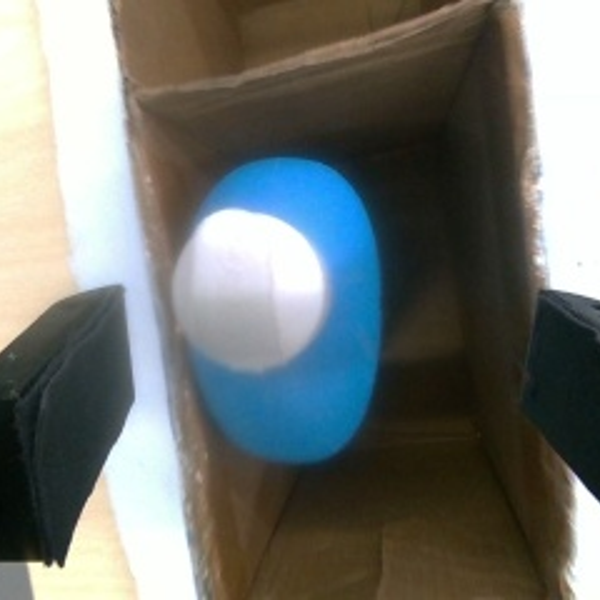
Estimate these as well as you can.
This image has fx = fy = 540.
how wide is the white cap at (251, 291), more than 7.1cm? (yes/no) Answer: no
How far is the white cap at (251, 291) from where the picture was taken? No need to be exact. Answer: Close to 11cm.
